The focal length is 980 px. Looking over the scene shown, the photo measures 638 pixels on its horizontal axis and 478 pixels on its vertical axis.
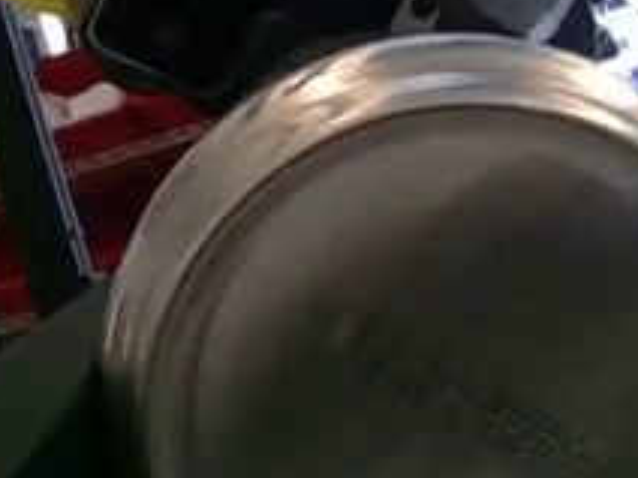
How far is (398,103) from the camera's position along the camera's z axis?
0.07m

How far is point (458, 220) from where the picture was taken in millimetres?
76

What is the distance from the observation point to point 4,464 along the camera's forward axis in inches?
2.58

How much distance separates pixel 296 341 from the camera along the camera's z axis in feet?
0.26

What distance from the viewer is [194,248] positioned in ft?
0.25

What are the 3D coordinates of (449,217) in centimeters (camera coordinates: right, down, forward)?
(1.0, -0.2, 7.6)

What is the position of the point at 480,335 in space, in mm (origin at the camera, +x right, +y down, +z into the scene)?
(13, 7, 79)

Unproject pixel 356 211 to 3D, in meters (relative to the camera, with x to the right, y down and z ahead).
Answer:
(0.003, -0.002, 0.075)

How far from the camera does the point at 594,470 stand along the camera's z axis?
8.1cm

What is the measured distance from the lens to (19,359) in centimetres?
8.1

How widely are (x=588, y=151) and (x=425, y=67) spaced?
14 mm

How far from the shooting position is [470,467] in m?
0.08

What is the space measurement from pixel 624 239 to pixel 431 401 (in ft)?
0.07

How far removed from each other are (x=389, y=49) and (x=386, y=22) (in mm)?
178

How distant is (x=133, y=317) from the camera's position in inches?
3.11
